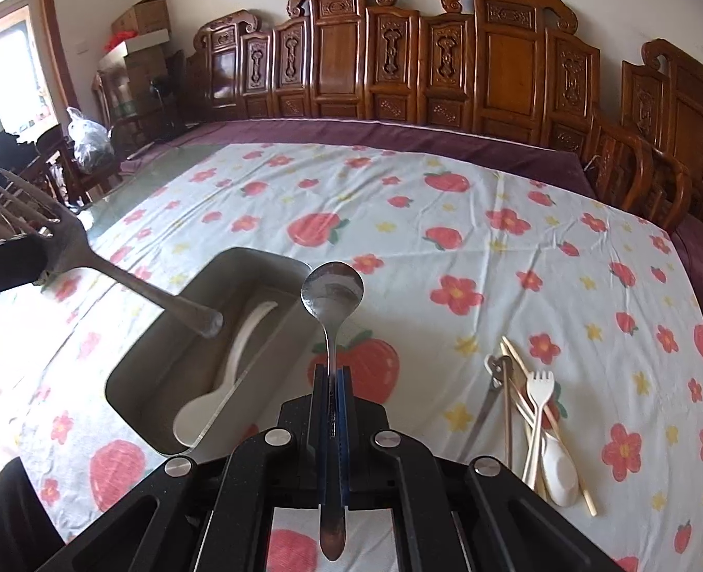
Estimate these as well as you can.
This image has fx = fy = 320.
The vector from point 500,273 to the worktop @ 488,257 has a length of 2.8 cm.
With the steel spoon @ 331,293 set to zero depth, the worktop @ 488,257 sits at 21.5 cm.
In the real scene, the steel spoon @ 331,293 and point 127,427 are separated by 25.6 cm, point to point.
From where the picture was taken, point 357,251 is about 38.5 cm away.
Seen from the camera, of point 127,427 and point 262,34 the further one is point 262,34.
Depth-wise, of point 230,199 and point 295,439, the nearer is point 295,439.
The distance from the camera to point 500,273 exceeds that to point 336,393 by 23.9 cm.
